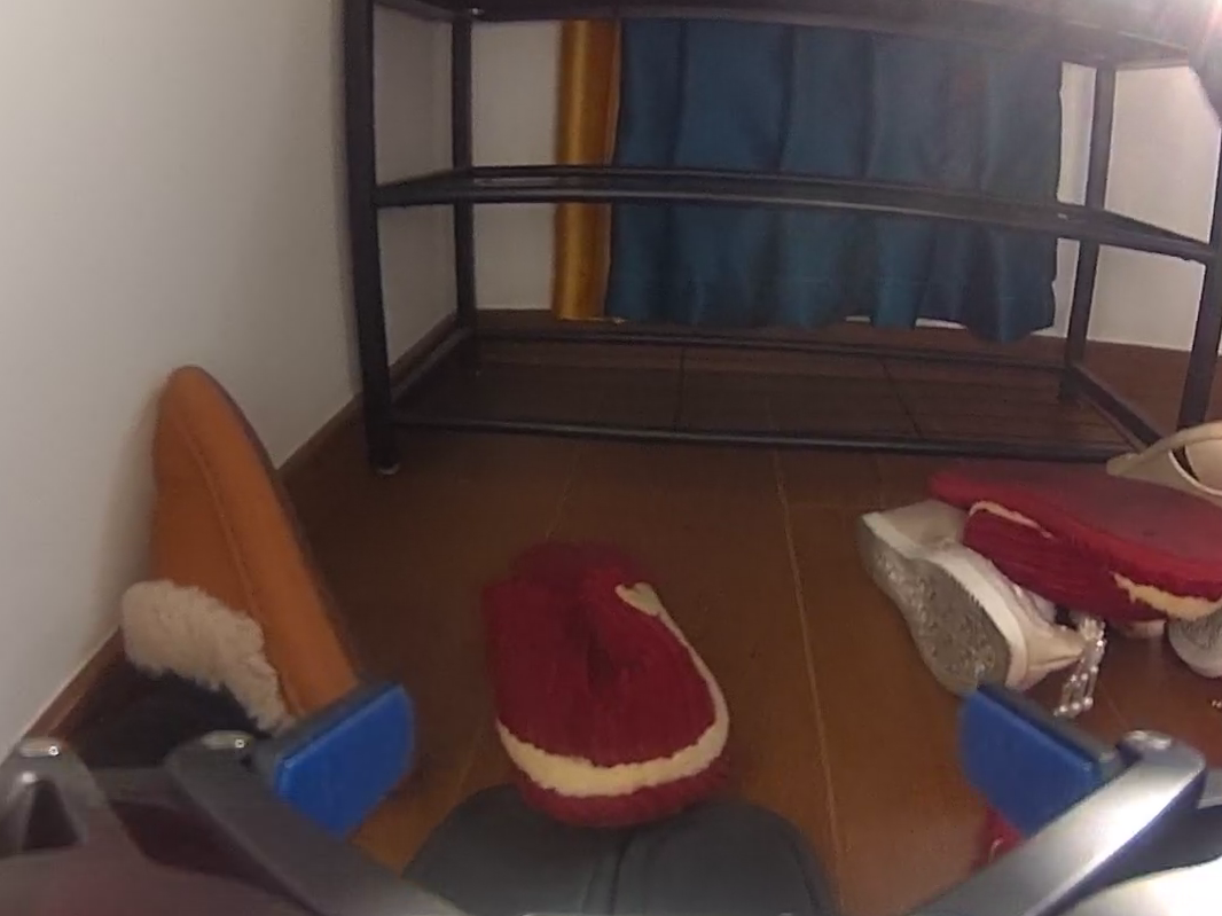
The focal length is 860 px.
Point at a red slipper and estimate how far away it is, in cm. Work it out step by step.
Position in the image: (608, 707)
Edges: (494, 698), (705, 666)
Apparent size = √((705 − 494)² + (698 − 666)²) = 213 px
Actual size ≈ 11.0 cm
Depth = focal length × actual size ÷ apparent size = 860 × 11.0 ÷ 213 = 44.4 cm
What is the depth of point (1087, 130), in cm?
96.3
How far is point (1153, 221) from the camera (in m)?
1.024
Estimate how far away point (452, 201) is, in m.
0.681
